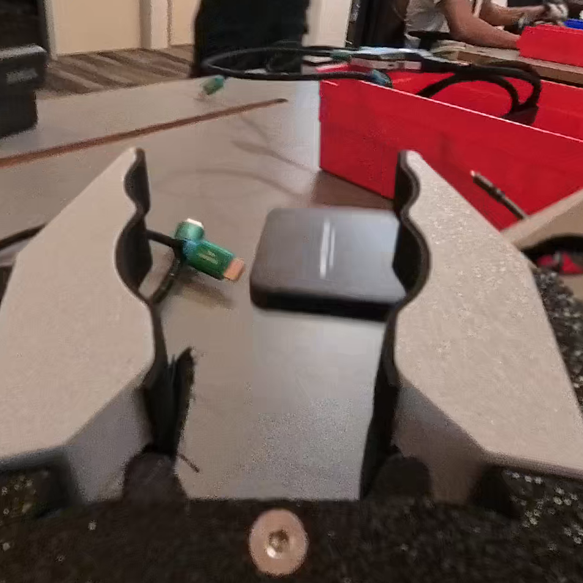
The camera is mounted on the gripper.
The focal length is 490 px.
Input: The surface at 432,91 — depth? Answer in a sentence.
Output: The depth is 45.9 centimeters.
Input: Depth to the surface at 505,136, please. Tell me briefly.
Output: Somewhere near 35.0 centimeters.
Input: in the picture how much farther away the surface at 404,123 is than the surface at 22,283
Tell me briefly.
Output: About 31.7 centimeters.
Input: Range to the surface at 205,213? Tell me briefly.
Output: Maybe 39.7 centimeters.
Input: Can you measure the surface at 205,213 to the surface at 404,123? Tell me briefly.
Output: Roughly 18.5 centimeters.
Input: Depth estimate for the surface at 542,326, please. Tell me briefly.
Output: Close to 8.3 centimeters.
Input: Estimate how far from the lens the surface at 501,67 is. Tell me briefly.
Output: Somewhere near 43.6 centimeters.
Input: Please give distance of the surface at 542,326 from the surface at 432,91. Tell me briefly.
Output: roughly 43.9 centimeters
